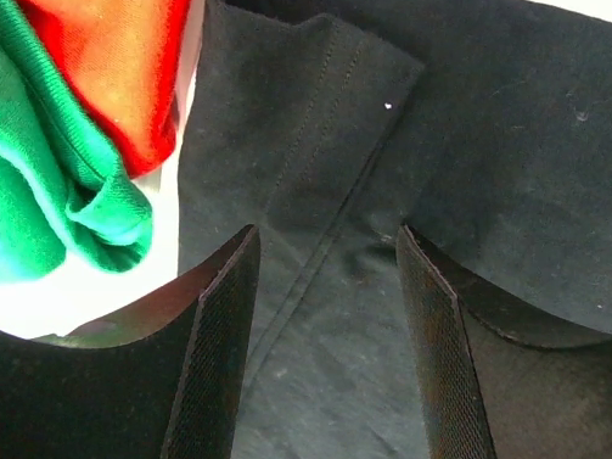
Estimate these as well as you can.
Operator: Suppose the arm on whichever side of the frame is closer handles the black cloth located at [544, 139]. Is that the right-side arm?
Robot: Yes
Operator: Moving the black cloth located at [544, 139] away from the photo's centre by pulling: which side is the puller on, left or right?
Robot: Right
Operator: Hit the green cloth located at [40, 188] sideways toward the nearest side edge of the frame. Which way is that, left or right?
Robot: Left
Operator: Would the green cloth located at [40, 188] get closer to the centre if the camera's view shifted left?
Robot: Yes
